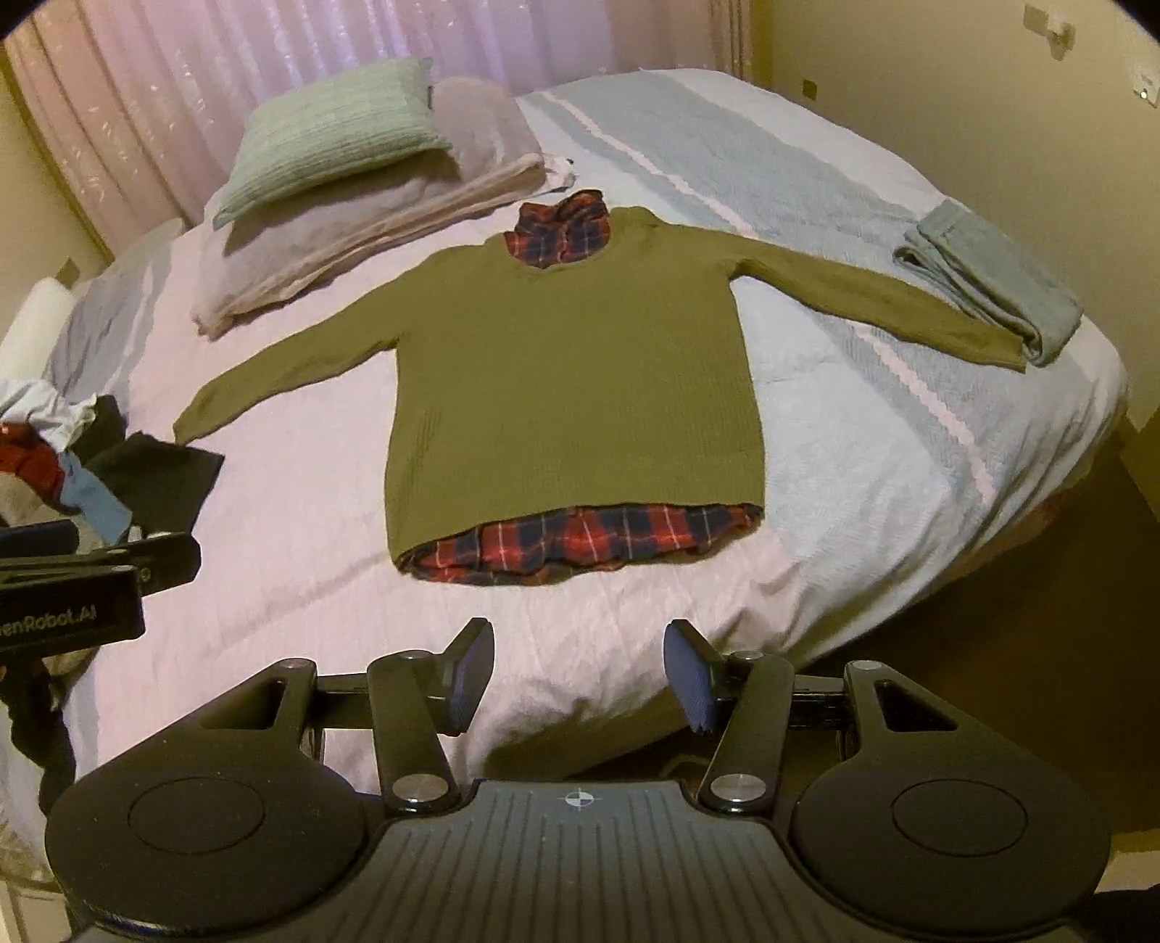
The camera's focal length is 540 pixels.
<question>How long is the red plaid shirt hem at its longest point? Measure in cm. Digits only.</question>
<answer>35.8</answer>
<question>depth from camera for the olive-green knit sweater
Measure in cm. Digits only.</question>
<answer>61.2</answer>
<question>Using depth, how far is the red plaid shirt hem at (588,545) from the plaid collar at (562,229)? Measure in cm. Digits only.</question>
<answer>59.1</answer>
